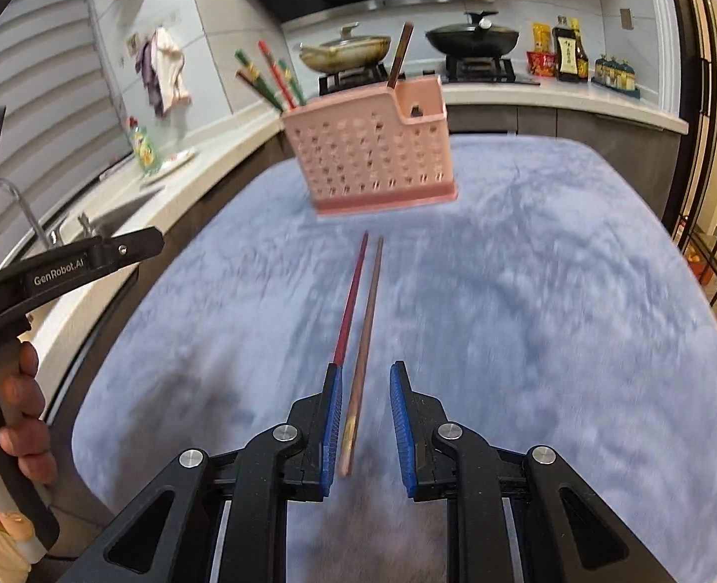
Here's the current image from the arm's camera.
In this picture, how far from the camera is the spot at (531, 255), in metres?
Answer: I'd say 0.254 m.
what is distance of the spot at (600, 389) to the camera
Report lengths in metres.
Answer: Estimated at 0.151 m.
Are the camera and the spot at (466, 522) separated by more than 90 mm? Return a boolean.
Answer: false
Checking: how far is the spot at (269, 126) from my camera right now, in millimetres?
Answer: Depth: 756 mm.
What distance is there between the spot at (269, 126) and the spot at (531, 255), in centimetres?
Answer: Around 77.7 cm, point to point.
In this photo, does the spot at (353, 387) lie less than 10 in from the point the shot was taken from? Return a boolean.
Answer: true
